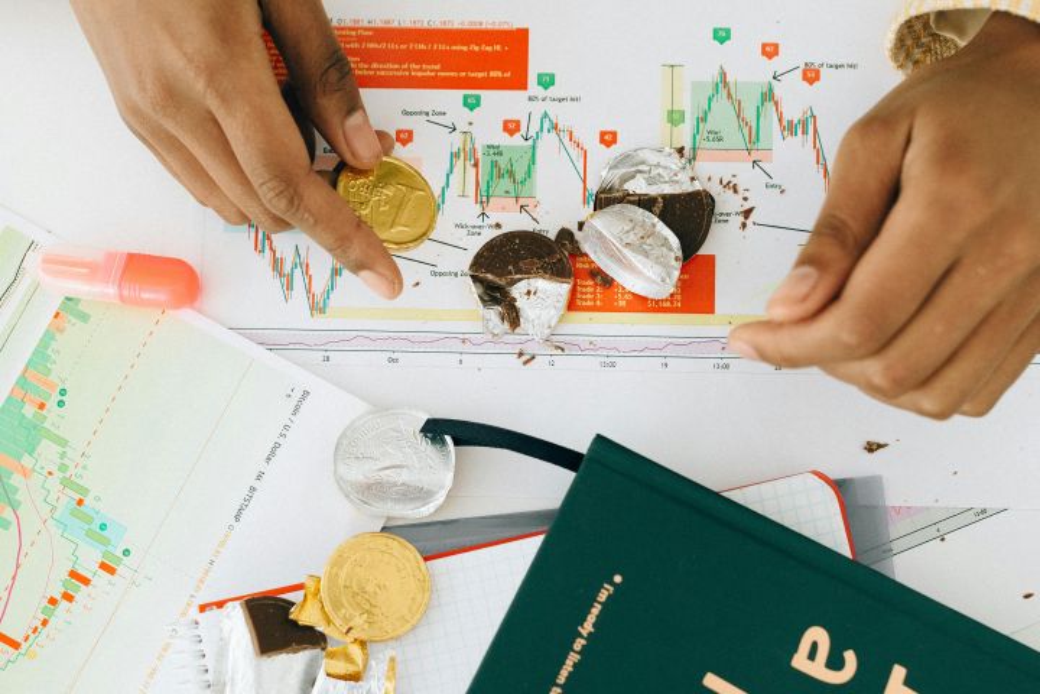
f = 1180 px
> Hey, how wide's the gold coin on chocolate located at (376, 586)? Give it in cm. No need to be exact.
4 cm
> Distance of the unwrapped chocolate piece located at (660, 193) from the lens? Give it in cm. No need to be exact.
42 cm
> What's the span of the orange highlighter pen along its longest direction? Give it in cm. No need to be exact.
6 cm
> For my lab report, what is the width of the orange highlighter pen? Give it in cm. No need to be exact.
2 cm
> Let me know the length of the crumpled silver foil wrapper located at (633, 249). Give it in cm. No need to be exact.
4 cm
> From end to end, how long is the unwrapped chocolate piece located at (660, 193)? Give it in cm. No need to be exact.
4 cm
